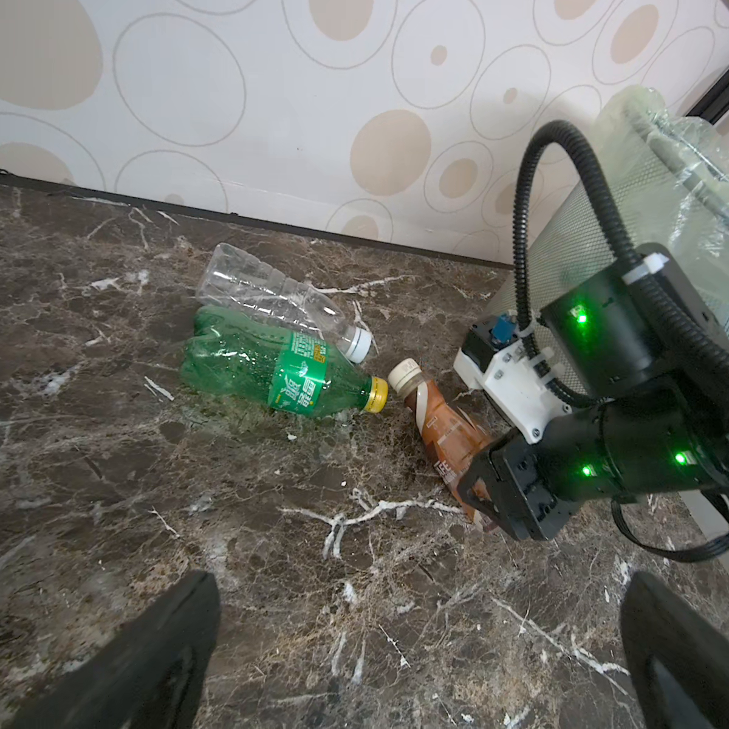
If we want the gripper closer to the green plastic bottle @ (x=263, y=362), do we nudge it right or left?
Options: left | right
left
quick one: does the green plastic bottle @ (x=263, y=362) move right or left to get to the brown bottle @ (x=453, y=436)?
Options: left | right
right
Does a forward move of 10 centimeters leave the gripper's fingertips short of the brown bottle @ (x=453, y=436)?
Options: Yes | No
Yes
